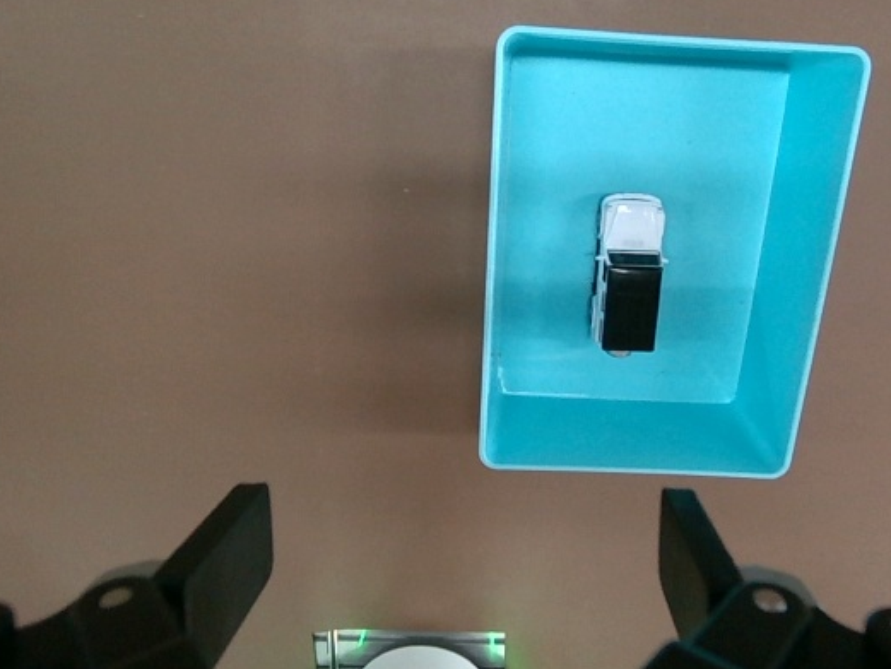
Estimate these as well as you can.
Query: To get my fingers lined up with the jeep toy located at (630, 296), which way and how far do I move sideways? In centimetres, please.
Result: 10.1 cm right.
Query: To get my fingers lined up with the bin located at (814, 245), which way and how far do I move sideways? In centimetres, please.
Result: 22.8 cm right.
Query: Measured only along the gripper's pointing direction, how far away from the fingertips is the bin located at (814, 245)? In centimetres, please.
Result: 31.3 cm.
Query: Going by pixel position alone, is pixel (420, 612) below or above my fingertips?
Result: Below.
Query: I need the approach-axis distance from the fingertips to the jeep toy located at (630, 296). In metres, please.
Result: 0.340 m.
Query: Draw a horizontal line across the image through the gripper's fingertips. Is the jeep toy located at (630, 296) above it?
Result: Yes.
